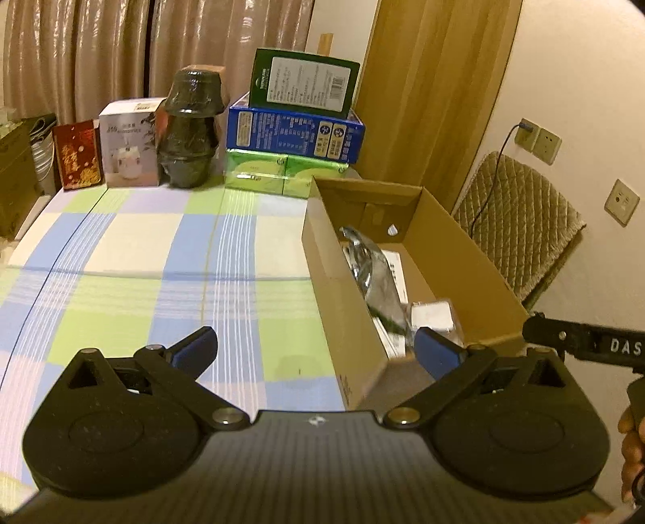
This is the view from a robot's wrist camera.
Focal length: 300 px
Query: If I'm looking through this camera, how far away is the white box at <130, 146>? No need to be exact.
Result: 504 millimetres.
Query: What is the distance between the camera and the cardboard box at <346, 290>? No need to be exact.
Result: 301 millimetres.
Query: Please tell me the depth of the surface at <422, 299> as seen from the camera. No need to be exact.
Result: 471 millimetres.
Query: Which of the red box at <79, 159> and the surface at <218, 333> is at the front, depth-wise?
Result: The surface at <218, 333>.
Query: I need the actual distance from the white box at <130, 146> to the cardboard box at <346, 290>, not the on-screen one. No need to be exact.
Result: 528 millimetres.
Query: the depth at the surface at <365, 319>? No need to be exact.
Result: 254 millimetres.
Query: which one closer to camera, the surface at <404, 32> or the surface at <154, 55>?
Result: The surface at <404, 32>.
